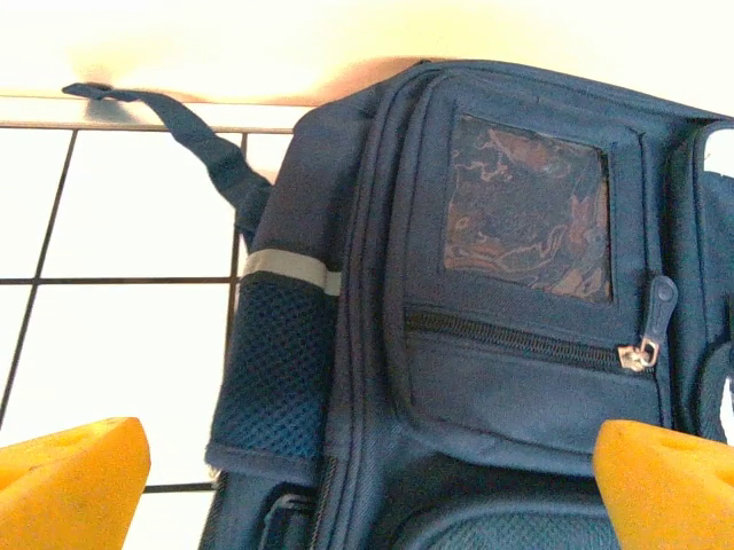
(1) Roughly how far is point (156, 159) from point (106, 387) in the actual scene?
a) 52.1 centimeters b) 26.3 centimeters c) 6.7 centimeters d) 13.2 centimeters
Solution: d
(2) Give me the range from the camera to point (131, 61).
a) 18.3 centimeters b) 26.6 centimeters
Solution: b
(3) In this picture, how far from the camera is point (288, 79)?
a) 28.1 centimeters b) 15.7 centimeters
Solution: a
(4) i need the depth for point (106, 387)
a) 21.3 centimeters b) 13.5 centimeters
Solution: a
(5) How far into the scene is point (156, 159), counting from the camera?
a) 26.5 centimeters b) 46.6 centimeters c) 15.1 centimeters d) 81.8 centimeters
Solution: a
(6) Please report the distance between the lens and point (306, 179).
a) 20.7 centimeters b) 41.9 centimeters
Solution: a
